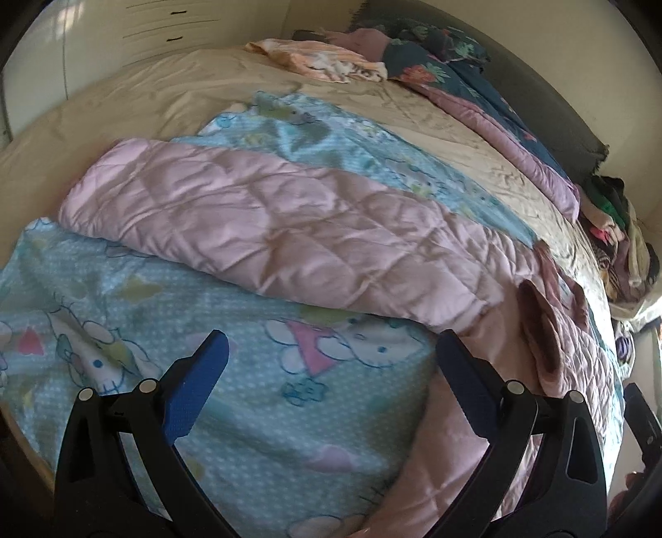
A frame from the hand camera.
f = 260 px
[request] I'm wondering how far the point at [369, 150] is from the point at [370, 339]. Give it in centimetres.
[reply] approx. 29.7 cm
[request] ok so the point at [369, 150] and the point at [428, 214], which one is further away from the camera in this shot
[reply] the point at [369, 150]
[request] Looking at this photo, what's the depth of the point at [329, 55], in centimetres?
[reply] approx. 65.3 cm
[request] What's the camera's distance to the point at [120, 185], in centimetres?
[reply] approx. 17.1 cm
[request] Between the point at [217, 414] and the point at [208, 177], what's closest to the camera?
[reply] the point at [217, 414]
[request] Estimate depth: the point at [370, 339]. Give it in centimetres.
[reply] approx. 19.6 cm
